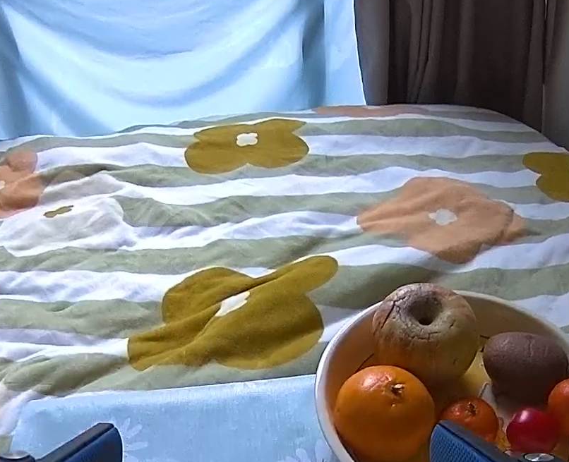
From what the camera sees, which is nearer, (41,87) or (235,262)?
(235,262)

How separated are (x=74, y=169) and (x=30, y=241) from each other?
0.767 ft

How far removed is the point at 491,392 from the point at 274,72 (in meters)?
1.358

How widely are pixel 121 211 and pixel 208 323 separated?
36.8 centimetres

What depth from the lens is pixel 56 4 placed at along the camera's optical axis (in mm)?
1331

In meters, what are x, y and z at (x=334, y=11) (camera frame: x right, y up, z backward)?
(0.150, 0.660, -1.473)

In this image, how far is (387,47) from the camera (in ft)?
4.719

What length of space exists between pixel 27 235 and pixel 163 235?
0.272 meters

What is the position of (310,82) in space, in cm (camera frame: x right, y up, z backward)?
(8.0, 46.1, -158.7)

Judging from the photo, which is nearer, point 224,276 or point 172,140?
point 224,276

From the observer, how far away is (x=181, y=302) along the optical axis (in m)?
0.737

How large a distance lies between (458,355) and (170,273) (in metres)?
0.566

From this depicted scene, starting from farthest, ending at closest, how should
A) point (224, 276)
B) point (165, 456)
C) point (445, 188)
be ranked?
point (445, 188) → point (224, 276) → point (165, 456)

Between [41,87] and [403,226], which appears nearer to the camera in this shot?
[403,226]

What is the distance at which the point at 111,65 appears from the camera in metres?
1.450

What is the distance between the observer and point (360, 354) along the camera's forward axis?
361mm

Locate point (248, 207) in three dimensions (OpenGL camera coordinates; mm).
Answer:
(-64, 42, -937)

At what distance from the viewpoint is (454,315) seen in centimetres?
32.0

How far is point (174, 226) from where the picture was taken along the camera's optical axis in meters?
0.910

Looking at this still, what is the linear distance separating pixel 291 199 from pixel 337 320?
0.333m

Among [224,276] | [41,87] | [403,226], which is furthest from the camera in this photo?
[41,87]

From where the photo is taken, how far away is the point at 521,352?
324 mm

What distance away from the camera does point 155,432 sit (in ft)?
1.082
